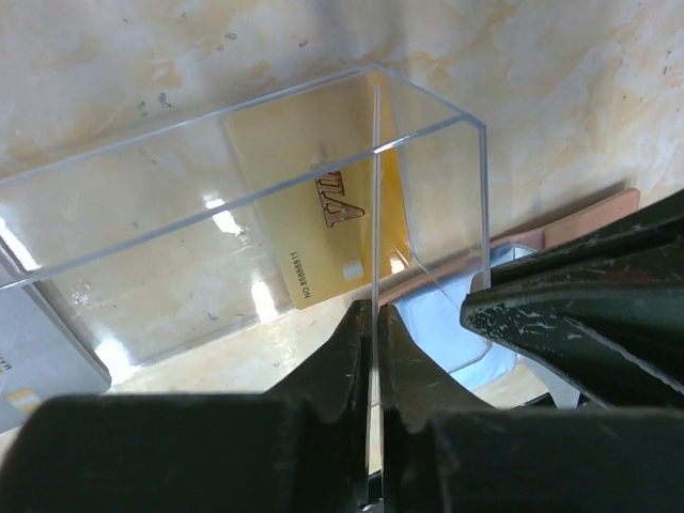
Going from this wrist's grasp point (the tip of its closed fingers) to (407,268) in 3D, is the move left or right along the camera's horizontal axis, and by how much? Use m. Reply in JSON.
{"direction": "right", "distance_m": 0.021}

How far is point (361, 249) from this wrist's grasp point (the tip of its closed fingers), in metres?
0.06

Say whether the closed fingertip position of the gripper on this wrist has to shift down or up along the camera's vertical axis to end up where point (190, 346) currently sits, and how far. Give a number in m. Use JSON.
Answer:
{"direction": "down", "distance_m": 0.019}

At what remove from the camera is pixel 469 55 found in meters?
0.17

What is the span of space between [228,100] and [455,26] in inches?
3.26

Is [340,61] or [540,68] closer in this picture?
[340,61]

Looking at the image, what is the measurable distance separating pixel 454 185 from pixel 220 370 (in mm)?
134

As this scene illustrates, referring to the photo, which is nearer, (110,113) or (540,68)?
(110,113)

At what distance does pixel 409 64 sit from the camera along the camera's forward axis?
162 mm

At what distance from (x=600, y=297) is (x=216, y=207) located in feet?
0.42

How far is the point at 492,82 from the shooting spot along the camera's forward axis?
0.575 ft

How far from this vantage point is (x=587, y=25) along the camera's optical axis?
174mm

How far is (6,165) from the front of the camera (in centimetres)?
14.2

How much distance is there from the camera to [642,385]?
122 millimetres

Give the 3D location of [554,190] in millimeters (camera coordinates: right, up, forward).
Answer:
(103, 32, 218)

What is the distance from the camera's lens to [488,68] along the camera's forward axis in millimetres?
172

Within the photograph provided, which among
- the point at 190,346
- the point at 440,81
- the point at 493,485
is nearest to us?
the point at 493,485

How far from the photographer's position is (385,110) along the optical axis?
16.8 centimetres

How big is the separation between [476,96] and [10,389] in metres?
0.21

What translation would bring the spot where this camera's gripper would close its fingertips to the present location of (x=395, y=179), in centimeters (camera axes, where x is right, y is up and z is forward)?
(1.2, 5.1, 3.7)

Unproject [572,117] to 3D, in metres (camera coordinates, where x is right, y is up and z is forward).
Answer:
(0.102, 0.061, 0.196)

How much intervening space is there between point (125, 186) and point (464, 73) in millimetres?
126

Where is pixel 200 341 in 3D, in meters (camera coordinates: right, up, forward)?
(-0.060, -0.036, 0.202)

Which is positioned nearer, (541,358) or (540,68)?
(541,358)

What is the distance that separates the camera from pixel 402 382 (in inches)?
3.26

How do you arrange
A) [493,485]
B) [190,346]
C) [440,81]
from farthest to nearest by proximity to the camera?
[190,346]
[440,81]
[493,485]

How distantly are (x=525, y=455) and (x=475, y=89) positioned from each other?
6.64 inches
